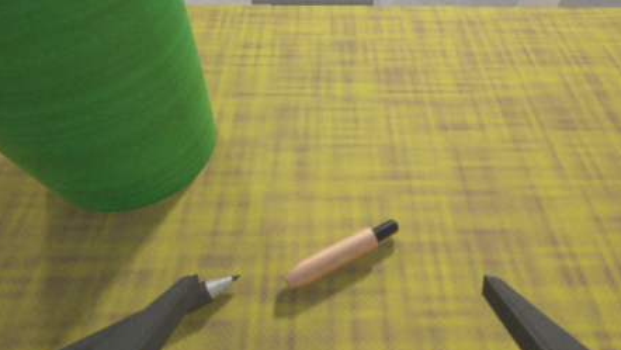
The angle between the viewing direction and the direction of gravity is 37°.
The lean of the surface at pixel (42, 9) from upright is 0°.
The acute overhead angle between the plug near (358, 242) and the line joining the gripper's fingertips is 30°.
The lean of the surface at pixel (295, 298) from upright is 90°.
